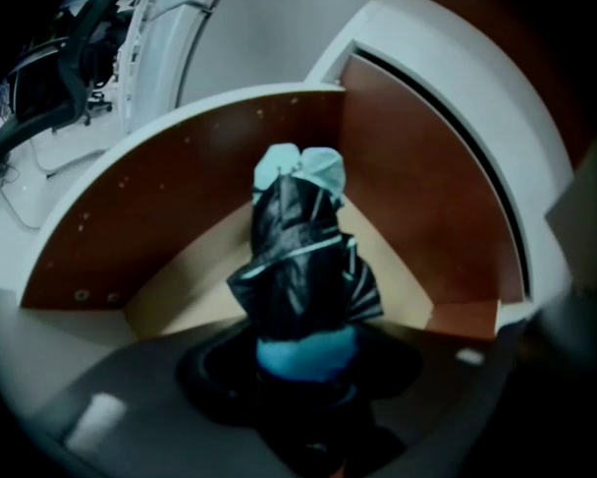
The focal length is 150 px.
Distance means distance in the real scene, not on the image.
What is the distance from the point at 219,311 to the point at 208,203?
87 millimetres

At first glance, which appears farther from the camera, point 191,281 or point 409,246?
point 409,246

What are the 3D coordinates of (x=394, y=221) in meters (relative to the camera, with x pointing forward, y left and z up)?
(0.151, -0.109, 0.020)

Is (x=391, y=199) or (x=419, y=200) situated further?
(x=391, y=199)

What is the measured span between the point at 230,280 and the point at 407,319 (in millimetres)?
194

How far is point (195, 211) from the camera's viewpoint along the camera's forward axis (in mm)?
95

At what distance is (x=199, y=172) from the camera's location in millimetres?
73

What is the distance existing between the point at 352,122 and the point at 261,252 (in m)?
0.14

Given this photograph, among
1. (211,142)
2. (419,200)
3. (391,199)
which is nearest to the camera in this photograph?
(211,142)

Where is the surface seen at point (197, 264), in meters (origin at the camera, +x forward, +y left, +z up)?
(0.113, 0.088, -0.022)

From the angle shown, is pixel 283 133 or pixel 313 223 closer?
pixel 313 223

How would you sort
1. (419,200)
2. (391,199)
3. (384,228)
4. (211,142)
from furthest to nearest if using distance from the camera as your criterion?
(384,228), (391,199), (419,200), (211,142)

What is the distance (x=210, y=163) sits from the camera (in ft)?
0.24

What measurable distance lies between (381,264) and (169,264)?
0.21 metres

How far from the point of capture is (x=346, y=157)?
0.469ft

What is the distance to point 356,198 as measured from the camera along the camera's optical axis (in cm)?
16.8

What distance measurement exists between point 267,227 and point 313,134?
0.11 metres

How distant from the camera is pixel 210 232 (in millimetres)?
124

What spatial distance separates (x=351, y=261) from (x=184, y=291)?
133 millimetres

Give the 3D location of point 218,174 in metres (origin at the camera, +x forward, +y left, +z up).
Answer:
(0.086, 0.052, 0.042)

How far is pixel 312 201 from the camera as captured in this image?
0.232 ft

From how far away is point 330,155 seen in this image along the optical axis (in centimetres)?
7.2

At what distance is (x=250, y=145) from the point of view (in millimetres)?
85
